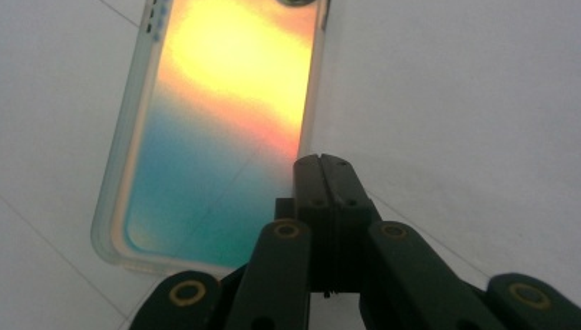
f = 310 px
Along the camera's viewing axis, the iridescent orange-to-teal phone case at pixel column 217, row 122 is 125 mm out.
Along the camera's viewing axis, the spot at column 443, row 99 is 116 mm out.
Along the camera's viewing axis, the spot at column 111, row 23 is 137 mm out.
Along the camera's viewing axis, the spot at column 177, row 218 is 121 mm out.
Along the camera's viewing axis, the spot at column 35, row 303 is 122 mm out.
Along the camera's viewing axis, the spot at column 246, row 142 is 122 mm out.
